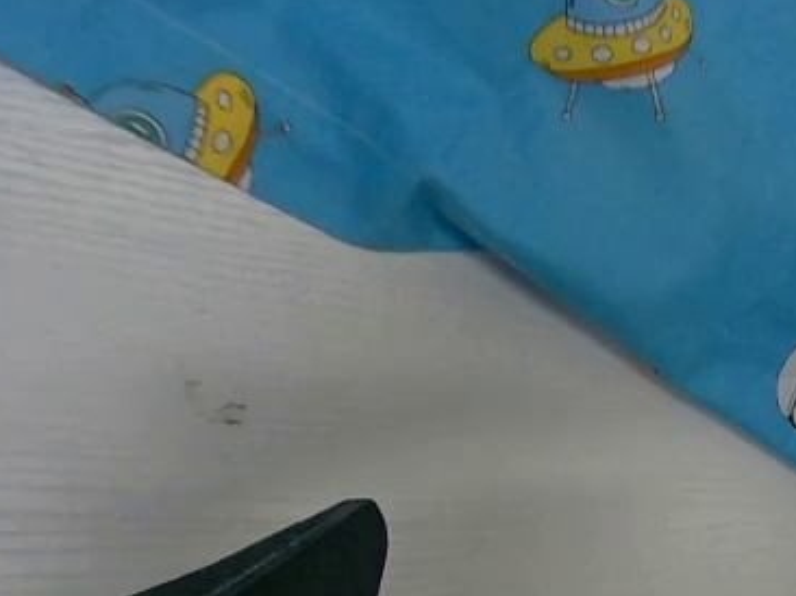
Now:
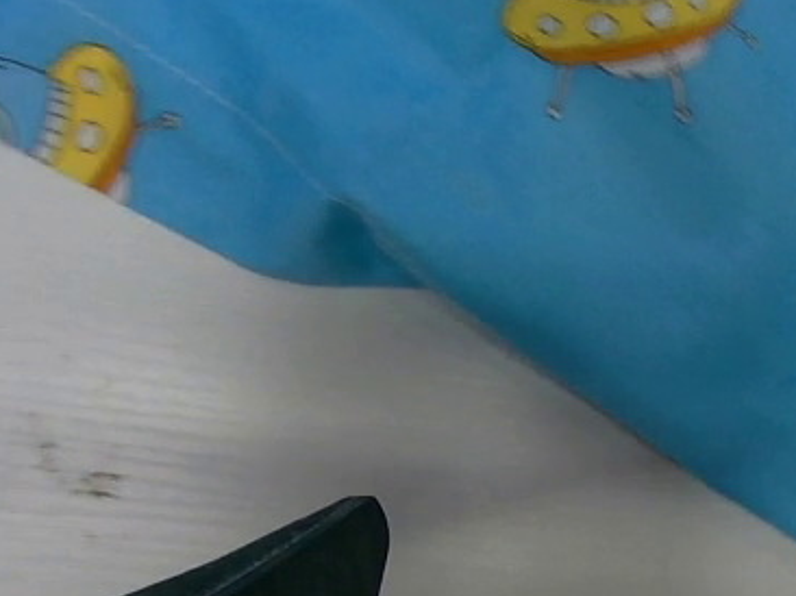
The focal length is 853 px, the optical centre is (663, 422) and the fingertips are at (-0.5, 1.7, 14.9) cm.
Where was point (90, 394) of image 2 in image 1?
[224, 342]
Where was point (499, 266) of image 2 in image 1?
[534, 228]
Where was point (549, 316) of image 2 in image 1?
[570, 264]
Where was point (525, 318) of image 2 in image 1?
[554, 266]
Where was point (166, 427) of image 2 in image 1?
[282, 366]
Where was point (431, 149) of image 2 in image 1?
[480, 143]
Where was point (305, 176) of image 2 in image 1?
[392, 164]
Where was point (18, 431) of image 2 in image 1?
[167, 374]
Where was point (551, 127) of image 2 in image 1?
[565, 126]
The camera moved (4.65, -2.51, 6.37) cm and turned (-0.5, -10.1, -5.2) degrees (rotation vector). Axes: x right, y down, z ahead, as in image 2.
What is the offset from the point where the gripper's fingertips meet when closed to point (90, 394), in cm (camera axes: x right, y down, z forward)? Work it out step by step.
In image 1: (224, 342)
Lens distortion: small
With the camera's turn undone = (224, 342) rotated by (0.5, 10.1, 5.2) degrees = (408, 310)
Shift in x = 408 − 90 = 318 px
Pixels from centre = 408 − 663 = -255 px
Depth = (focal length × move right − pixels from centre × move ahead) ÷ shift = (853 × 4.65 − (-255) × 6.37) ÷ 318 = (3966.45 − (-1624.35)) ÷ 318 = 5590.8 ÷ 318 = 17.6 cm
Right of the camera ≈ -12.0 cm
Down from the camera ≈ -0.6 cm
From the fingertips = (right, down, depth) − fingertips = (-12.0, -0.6, 17.6) − (-0.5, 1.7, 14.9) = (-11.5, -2.3, 2.7) cm
Between the fingers? no
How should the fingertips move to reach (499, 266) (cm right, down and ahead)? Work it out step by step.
In image 1: (534, 228)
Lens distortion: small
With the camera's turn undone = (534, 228) rotated by (0.5, 10.1, 5.2) degrees = (703, 218)
Shift in x = 703 − 499 = 204 px
Pixels from centre = 703 − 663 = 40 px
Depth = (focal length × move right − pixels from centre × move ahead) ÷ shift = (853 × 4.65 − 40 × 6.37) ÷ 204 = (3966.45 − 254.8) ÷ 204 = 3711.65 ÷ 204 = 18.2 cm
Right of the camera = (x − centre x) × depth ÷ focal length = (499 − 663) × 18.2 ÷ 853 = -3.5 cm
Down from the camera = (y − centre y) × depth ÷ focal length = (266 − 422) × 18.2 ÷ 853 = -3.3 cm
From the fingertips = (right, down, depth) − fingertips = (-3.5, -3.3, 18.2) − (-0.5, 1.7, 14.9) = (-3.0, -5.0, 3.3) cm
Between the fingers? no
